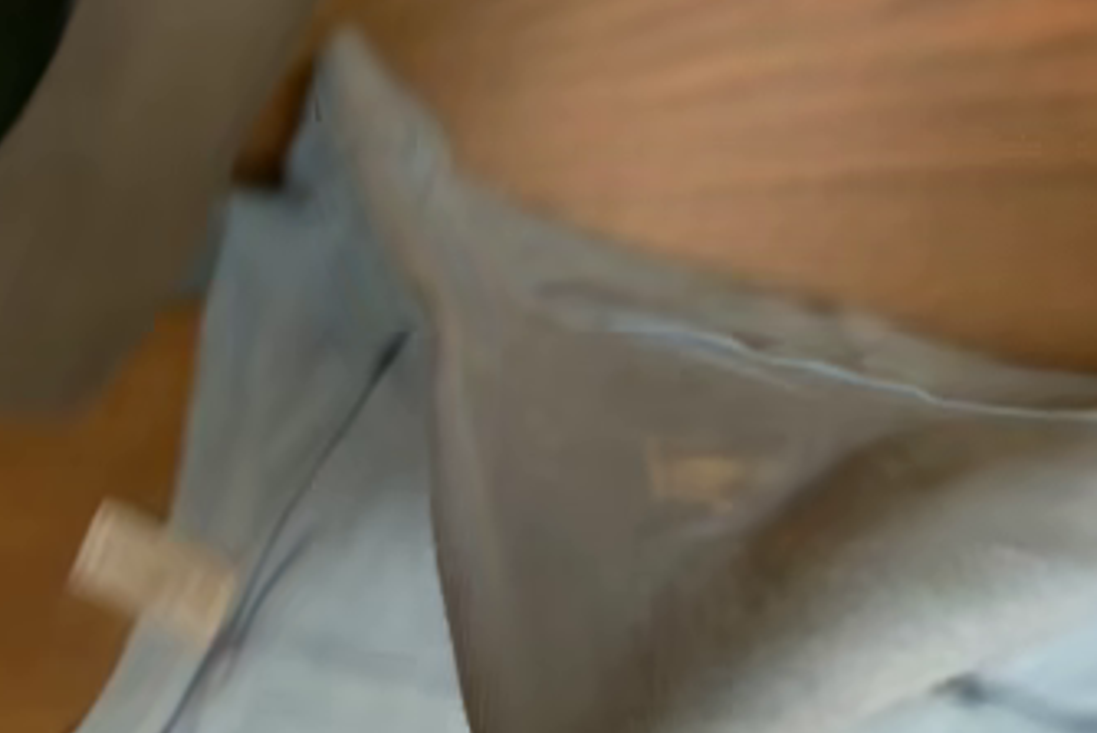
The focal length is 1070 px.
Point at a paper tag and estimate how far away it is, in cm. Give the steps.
Pixel: (146, 573)
Edges: (87, 543), (229, 603)
Apparent size = sqrt((229 - 87)^2 + (603 - 543)^2) = 154 px
True size: about 4.8 cm
Distance = focal length * true size / apparent size = 1070 * 4.8 / 154 = 33.4 cm
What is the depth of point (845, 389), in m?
0.337
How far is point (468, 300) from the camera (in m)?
0.320
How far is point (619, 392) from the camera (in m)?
0.333
